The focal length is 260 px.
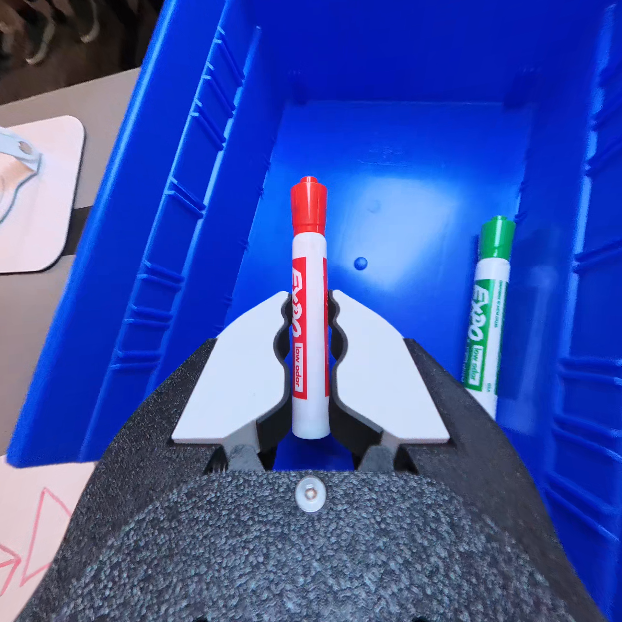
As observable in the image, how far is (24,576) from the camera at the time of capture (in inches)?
8.02

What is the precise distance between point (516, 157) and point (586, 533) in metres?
0.205

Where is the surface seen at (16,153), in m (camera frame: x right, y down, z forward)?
(-0.276, -0.148, 0.245)

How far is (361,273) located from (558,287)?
4.06 inches

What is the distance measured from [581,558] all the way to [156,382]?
7.76 inches

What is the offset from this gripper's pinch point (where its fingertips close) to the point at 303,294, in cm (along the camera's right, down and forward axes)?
(-0.3, 0.0, -2.3)

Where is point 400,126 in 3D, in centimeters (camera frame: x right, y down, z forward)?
(6.8, -14.0, 19.8)

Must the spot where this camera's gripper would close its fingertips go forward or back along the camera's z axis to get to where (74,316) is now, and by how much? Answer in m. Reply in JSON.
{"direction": "back", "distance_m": 0.035}

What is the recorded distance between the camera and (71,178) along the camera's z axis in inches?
10.18

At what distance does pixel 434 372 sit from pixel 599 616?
0.050 meters

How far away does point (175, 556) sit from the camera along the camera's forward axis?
0.042 metres

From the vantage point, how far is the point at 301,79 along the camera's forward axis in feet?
0.660

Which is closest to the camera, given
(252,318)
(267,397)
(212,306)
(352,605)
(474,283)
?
(352,605)

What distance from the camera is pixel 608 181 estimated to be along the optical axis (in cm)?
11.0

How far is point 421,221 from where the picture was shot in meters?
0.182

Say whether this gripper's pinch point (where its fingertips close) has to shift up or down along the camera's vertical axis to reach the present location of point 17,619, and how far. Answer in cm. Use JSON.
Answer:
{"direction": "down", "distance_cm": 5.5}

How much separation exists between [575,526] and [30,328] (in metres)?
0.392

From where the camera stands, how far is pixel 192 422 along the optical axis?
66mm

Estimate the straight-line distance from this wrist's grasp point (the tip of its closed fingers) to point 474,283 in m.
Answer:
0.102

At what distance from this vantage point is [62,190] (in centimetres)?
25.8

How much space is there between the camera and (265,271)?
20.1 cm

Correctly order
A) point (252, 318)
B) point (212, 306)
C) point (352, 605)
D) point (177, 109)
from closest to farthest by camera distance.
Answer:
point (352, 605)
point (252, 318)
point (177, 109)
point (212, 306)

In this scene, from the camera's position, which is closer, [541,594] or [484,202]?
[541,594]

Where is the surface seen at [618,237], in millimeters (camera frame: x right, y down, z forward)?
(117, -28, 99)

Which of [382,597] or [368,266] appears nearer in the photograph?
[382,597]

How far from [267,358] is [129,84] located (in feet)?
1.156

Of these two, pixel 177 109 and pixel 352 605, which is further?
pixel 177 109
